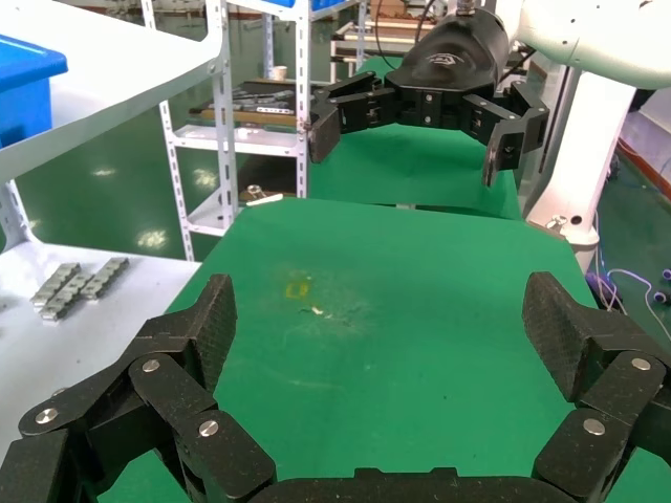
How much deeper does the point at <658, 191> sit in the image than the point at <182, 87>? Answer in a sentence.
=> The range offset of the point at <658, 191> beyond the point at <182, 87> is 254.9 centimetres.
How much deeper does the point at <448, 183> sit in the image than the point at <495, 326>? Answer in a sentence.
=> The range offset of the point at <448, 183> beyond the point at <495, 326> is 81.1 centimetres.
How much is the distance from the point at <44, 353> to the point at <495, 326>? Answer in a sentence.
=> The straight-line distance between the point at <44, 353> and the point at <495, 326> is 67.0 centimetres.
Tell me which of the point at <44, 353> and the point at <88, 45> sits nearer to the lens. Answer in a sentence.
=> From the camera's viewpoint, the closer of the point at <44, 353> and the point at <88, 45> is the point at <88, 45>.
Depth reading at the point at <65, 376>? Answer in a sentence.
=> The z-distance from the camera to the point at <65, 376> is 66.2 centimetres.
